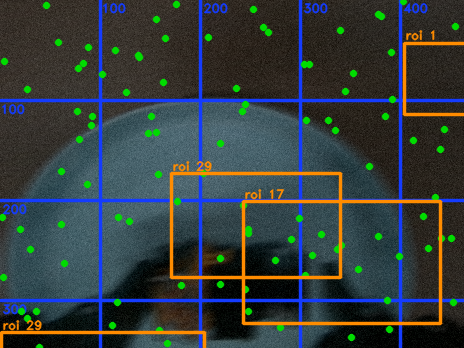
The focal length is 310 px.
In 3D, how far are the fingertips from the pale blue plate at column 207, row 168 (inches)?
2.6
